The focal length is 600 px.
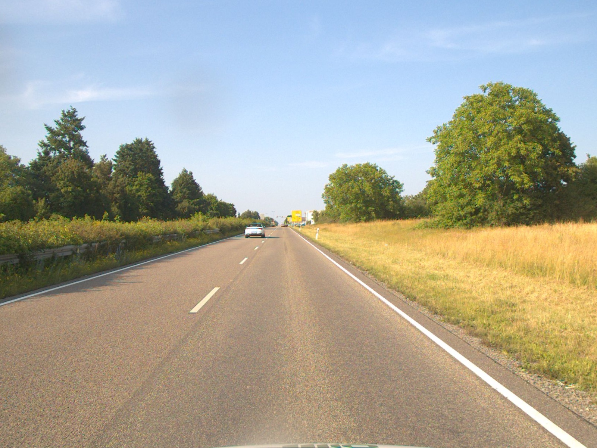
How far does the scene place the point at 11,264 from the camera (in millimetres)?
13992

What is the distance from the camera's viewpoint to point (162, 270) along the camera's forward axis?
18962 millimetres

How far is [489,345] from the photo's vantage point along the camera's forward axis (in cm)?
791

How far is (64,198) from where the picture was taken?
7164 centimetres

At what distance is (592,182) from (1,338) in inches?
2236

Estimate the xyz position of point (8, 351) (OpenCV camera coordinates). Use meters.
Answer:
(-3.45, 1.44, 7.15)

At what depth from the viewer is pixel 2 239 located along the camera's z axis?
1375 cm

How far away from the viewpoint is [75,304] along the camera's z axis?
36.7 ft

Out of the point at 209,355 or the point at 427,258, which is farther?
the point at 427,258

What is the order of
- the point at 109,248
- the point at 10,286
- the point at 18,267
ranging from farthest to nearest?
the point at 109,248
the point at 18,267
the point at 10,286

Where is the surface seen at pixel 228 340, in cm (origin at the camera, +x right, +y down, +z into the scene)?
(-92, 146, 790)

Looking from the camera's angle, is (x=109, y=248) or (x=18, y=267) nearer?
(x=18, y=267)

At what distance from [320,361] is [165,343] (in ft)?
7.16

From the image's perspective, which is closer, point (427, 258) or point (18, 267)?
point (18, 267)

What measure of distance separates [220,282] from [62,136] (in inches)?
2819

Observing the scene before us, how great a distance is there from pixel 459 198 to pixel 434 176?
6422 mm

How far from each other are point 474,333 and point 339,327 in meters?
1.94

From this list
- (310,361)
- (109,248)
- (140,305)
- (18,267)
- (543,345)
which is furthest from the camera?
(109,248)

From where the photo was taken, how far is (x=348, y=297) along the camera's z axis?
41.3 feet

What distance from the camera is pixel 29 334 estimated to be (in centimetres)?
827

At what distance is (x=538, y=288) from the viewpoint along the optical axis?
48.2 feet

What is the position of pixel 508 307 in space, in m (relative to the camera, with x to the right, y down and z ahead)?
(3.84, 1.45, 11.05)

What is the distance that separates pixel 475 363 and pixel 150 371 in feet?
11.5
